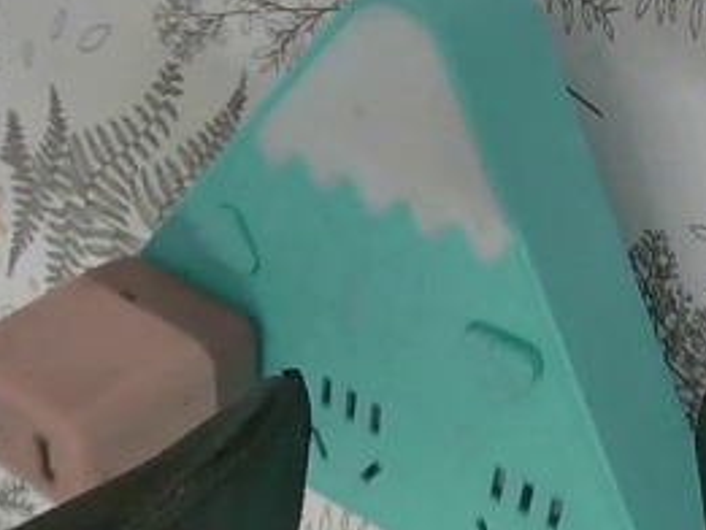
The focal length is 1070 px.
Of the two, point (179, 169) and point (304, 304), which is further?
point (179, 169)

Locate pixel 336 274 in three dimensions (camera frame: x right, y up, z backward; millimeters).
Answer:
(-3, -2, -209)

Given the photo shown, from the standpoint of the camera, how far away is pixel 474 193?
18.2 cm

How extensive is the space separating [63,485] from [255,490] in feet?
0.321

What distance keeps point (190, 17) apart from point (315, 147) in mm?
88

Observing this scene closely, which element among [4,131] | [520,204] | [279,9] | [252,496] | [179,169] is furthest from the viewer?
[4,131]

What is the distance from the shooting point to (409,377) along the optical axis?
20.7 centimetres

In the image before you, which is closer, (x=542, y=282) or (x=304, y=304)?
(x=542, y=282)

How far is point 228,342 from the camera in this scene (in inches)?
8.72

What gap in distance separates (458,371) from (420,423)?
0.018 m

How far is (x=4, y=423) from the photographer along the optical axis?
0.211 metres

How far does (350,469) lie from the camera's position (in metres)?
0.229

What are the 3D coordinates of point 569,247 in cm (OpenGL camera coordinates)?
(3.9, 0.3, -18.7)

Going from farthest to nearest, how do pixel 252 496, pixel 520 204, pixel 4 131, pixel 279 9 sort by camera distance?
pixel 4 131
pixel 279 9
pixel 520 204
pixel 252 496

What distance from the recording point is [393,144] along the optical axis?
0.188 meters

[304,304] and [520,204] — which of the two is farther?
[304,304]

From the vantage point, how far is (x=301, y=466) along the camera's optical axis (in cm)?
14.6

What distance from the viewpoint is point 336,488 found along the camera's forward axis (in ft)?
0.769

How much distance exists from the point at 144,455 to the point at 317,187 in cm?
6.0

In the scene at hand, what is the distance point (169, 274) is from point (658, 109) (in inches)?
4.33

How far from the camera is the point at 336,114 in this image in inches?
7.61

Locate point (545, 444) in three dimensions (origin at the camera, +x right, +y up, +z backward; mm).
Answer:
(35, -33, -192)
